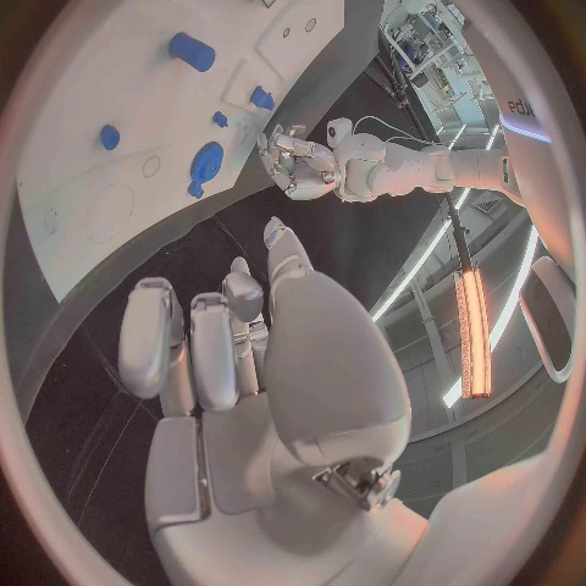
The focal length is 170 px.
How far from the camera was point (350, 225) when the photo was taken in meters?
0.956

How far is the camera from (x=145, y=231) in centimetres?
19.0

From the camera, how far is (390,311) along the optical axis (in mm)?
2646

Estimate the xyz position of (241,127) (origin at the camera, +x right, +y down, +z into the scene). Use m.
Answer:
(-0.079, -0.228, 0.224)

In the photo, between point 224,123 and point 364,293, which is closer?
point 224,123

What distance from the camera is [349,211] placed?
3.024 ft

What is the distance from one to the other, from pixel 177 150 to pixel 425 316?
103.52 inches

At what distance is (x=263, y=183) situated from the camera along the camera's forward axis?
0.612 metres

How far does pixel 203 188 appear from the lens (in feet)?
0.886

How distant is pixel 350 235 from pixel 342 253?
111 millimetres

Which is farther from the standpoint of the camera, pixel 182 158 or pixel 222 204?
pixel 222 204

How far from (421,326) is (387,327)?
0.637 meters

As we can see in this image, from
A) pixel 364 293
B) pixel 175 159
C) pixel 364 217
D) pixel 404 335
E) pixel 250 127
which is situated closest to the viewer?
pixel 175 159

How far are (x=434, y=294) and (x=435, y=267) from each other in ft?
1.725

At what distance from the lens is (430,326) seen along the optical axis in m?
1.662

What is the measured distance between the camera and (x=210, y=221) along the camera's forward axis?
92.3 centimetres

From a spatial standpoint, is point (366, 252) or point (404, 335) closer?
point (366, 252)

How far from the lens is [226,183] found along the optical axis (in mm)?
341

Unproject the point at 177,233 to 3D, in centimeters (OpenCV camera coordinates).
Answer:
(-22.7, -9.7, 29.0)

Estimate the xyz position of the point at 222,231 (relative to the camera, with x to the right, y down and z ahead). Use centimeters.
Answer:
(-41.1, -31.3, 98.1)

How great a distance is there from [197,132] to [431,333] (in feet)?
8.277

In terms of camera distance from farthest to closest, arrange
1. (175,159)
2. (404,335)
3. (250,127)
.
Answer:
(404,335), (250,127), (175,159)

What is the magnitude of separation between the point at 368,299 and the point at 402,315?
1.890 metres
